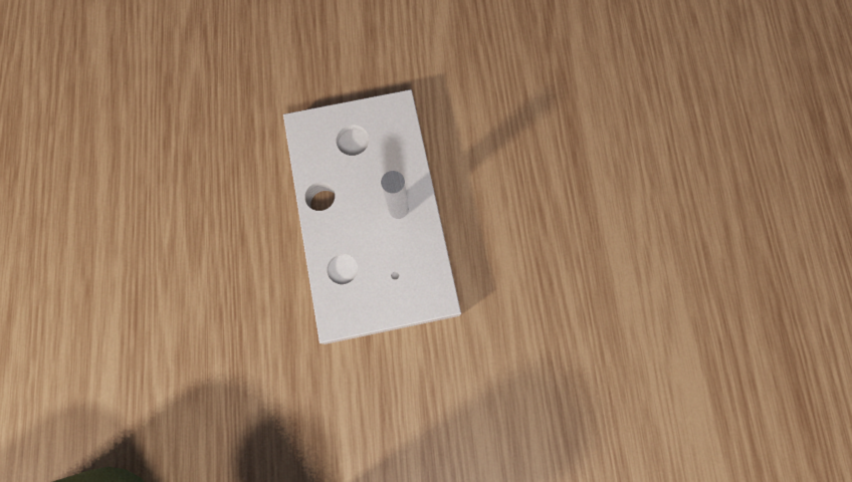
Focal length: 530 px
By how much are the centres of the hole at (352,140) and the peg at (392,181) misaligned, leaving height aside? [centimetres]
5.5
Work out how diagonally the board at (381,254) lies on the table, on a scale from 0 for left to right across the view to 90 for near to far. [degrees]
78
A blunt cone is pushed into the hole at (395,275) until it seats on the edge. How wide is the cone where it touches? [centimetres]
0.5
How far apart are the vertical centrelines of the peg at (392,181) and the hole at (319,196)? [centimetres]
5.0
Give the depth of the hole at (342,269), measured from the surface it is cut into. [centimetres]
0.4
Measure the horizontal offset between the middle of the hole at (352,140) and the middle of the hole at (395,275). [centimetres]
9.2
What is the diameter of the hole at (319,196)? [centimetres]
1.9
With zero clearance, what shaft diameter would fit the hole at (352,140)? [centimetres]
2.1
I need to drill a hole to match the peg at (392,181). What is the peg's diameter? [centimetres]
1.3
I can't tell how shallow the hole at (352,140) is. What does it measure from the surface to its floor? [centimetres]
0.7
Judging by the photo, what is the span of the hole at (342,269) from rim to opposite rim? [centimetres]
1.9
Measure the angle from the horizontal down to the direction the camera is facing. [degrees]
77
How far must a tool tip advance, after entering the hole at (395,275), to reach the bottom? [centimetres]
0.3
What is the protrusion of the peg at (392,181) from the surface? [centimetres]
5.0
